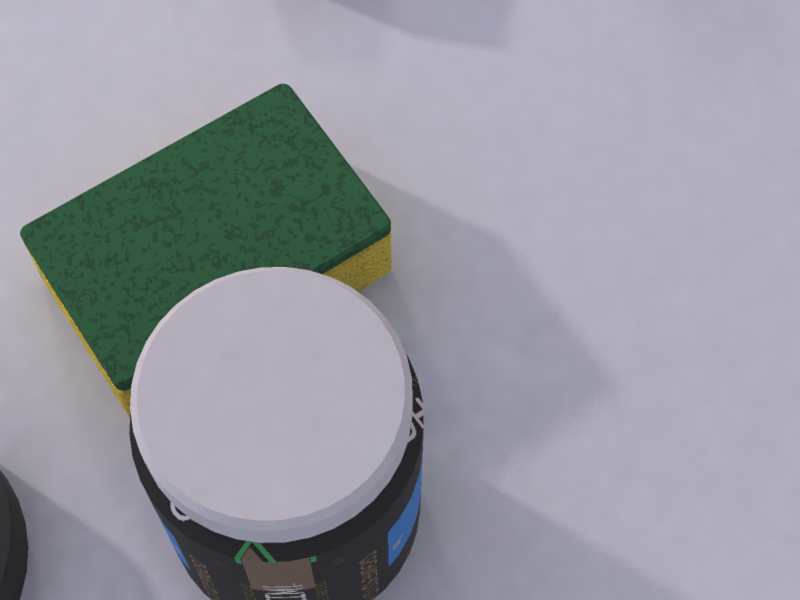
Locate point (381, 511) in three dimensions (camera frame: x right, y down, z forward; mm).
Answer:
(-5, 55, 393)

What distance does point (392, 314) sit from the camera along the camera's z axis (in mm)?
510

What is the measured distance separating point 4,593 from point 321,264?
139 mm

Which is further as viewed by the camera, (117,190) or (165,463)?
(117,190)

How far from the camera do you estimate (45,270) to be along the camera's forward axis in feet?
1.566

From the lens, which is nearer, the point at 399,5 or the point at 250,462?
the point at 250,462

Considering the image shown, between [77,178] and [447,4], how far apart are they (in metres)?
0.151

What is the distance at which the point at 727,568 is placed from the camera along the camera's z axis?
473 millimetres

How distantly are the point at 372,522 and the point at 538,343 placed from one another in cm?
13.2

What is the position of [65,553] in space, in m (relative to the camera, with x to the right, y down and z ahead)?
(-0.106, 0.080, 0.475)

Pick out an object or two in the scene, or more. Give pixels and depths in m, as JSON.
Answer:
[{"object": "jar", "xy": [280, 438], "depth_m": 0.381}]

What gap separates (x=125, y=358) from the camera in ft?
1.524

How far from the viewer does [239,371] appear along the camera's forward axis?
1.275 feet

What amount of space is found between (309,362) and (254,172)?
0.394 feet

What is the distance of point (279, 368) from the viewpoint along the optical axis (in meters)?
0.389

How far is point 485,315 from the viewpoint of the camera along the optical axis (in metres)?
0.509

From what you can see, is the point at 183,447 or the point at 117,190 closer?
the point at 183,447

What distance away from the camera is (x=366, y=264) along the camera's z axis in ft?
1.630
